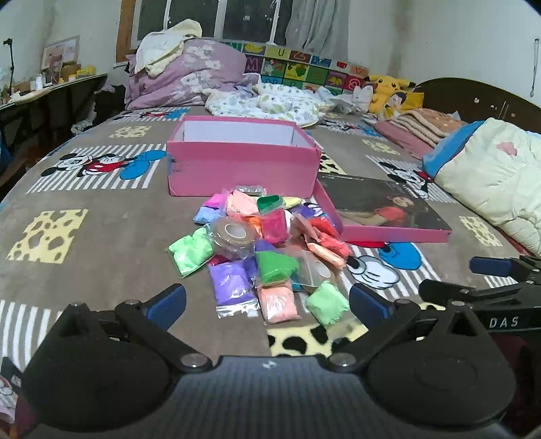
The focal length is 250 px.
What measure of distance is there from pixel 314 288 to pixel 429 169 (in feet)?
2.59

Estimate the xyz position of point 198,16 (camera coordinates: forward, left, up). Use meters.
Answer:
(1.337, 0.516, 1.544)

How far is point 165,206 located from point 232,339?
0.28m

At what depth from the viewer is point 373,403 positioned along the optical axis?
0.135ft

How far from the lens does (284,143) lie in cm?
64.0

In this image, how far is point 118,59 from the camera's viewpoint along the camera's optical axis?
4.494 feet

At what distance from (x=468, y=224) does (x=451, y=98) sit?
1194 millimetres

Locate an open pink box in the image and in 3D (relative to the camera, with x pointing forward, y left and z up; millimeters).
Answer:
(241, 158), at (437, 47, 120)

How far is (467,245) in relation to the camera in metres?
0.47

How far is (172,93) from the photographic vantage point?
1.13 m

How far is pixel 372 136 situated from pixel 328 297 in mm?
1136

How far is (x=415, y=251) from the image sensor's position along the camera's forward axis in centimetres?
42.6

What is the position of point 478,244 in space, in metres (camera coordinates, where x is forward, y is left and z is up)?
(0.485, -0.544, -0.049)

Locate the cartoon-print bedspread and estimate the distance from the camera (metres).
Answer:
(101, 236), 0.336 metres

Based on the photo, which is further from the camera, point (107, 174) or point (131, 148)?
point (131, 148)

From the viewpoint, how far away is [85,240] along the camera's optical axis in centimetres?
32.1

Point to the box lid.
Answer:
(381, 213)

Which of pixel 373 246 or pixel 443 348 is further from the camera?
pixel 373 246

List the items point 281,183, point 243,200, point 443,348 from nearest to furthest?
point 443,348 < point 243,200 < point 281,183

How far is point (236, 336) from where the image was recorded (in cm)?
25.9

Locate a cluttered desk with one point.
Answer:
(44,91)
